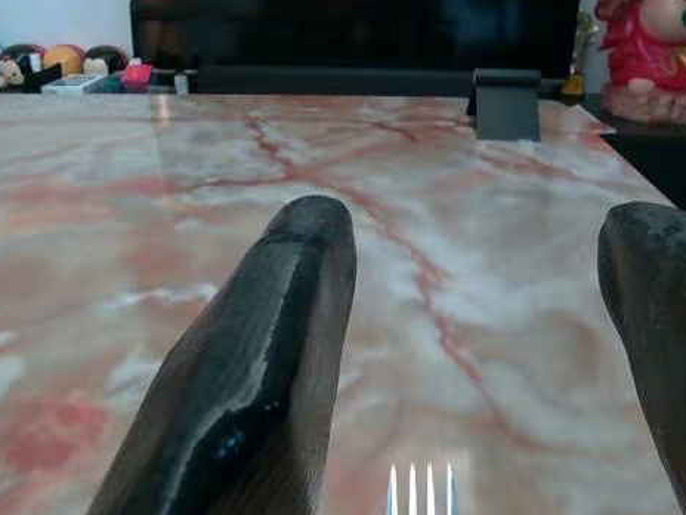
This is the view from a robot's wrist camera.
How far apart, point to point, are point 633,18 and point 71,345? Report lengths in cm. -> roughly 130.5 cm
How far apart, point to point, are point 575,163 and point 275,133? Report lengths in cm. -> roughly 29.2 cm
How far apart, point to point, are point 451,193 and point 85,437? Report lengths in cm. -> roughly 30.4 cm
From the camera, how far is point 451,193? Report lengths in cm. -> About 45.0 cm from the camera.
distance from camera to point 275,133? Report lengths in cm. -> Close to 61.1 cm.
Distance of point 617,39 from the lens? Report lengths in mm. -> Somewhere near 1258 mm.
